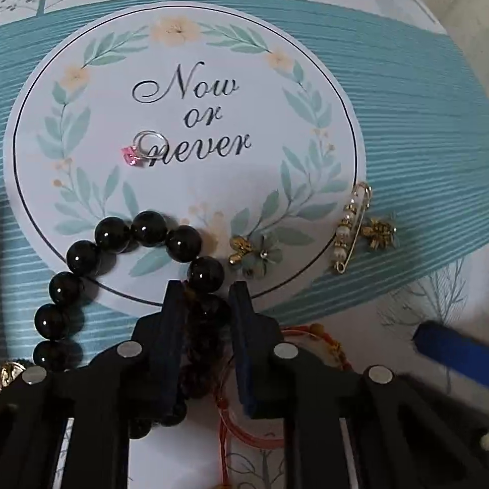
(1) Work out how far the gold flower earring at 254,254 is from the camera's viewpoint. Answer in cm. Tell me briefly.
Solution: It's about 14 centimetres away.
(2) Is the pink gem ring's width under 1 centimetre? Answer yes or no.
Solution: No
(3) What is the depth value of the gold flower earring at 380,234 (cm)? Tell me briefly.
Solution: Around 14 centimetres.
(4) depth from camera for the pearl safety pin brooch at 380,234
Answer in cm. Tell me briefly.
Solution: I'd estimate 14 centimetres.
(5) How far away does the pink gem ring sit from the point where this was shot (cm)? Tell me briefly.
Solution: 15 centimetres, roughly.
